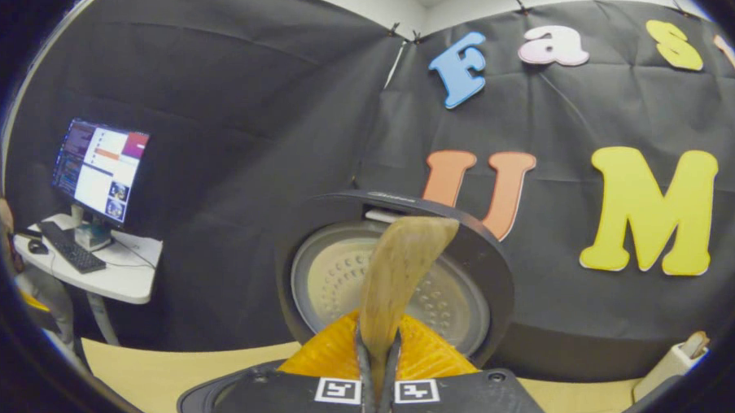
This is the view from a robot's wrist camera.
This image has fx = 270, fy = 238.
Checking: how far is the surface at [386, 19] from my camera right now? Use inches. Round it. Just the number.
48
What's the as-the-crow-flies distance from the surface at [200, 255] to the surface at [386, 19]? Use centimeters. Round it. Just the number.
168
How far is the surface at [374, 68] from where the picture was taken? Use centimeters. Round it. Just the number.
106
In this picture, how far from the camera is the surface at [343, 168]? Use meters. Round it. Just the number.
1.01
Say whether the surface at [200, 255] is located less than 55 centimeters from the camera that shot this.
no
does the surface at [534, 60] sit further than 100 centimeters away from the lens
no
